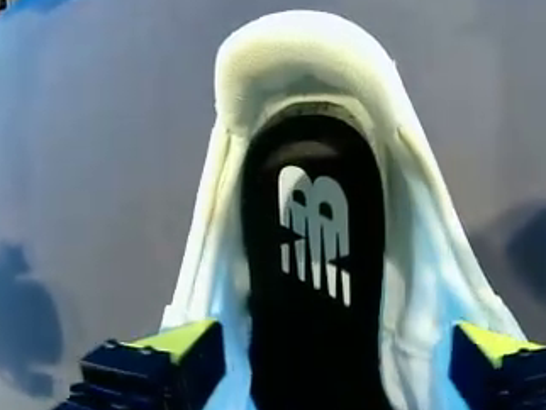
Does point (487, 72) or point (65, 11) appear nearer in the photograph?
point (487, 72)

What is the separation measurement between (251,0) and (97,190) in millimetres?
165

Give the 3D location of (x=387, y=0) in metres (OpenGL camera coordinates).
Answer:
(0.067, 0.129, -0.190)

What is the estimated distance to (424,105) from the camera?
180mm

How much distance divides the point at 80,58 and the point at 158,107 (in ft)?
0.35

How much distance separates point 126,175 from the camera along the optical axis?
0.731ft

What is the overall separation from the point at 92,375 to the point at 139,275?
148mm

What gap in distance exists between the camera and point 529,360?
6.3 centimetres

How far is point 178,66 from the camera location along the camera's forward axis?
0.22 metres

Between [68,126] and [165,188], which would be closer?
[165,188]

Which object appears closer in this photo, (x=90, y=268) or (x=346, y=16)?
(x=346, y=16)

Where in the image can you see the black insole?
(316, 336)

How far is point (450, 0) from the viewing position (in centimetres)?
18.0

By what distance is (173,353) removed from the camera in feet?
0.26

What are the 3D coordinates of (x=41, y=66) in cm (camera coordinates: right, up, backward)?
(-22.0, 12.0, -26.3)

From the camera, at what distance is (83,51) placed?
0.25 metres

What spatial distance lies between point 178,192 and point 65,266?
11.5 cm

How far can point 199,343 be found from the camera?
0.09 metres
